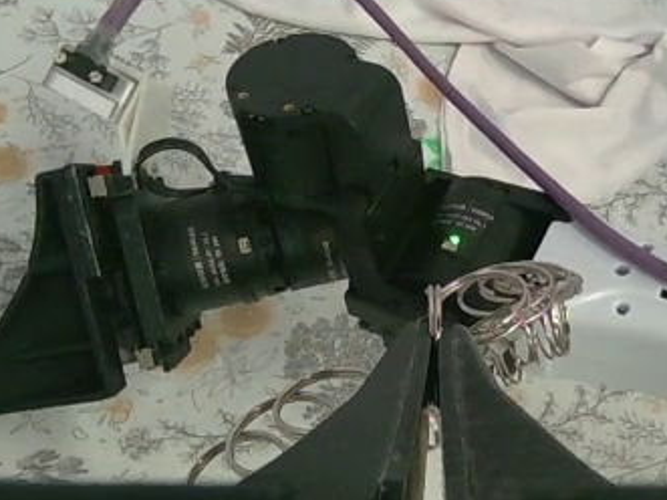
1. Give me the depth of the spot at x=514, y=51. Measure in centimetres. Format: JSON
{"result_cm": 63.4}
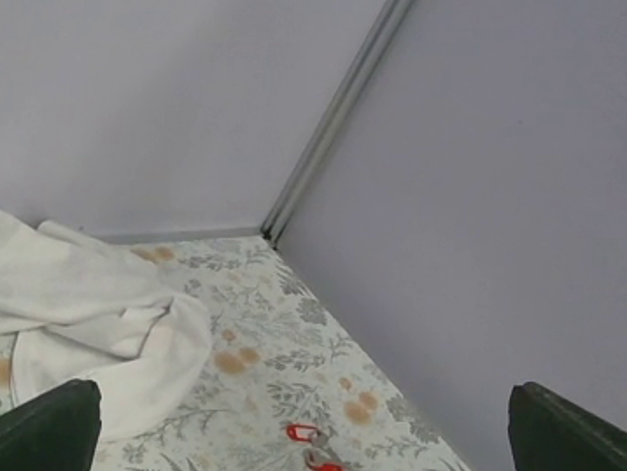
2. Give me the depth of the spot at x=230, y=368. Measure in centimetres. Format: JSON
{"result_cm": 83.1}
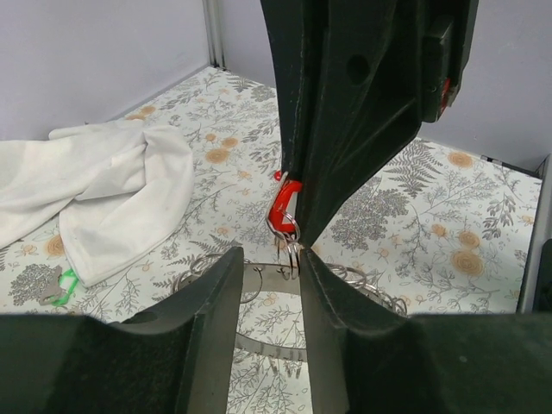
3. Give me the depth of the spot at x=194, y=243. Measure in centimetres. Format: JSON
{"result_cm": 44.5}
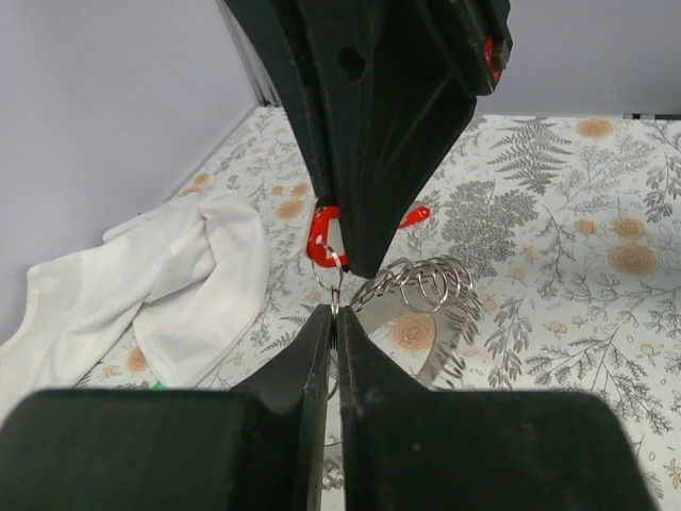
4. Give me the depth of the spot at x=570, y=340. Measure in centimetres. Format: JSON
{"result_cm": 36.2}
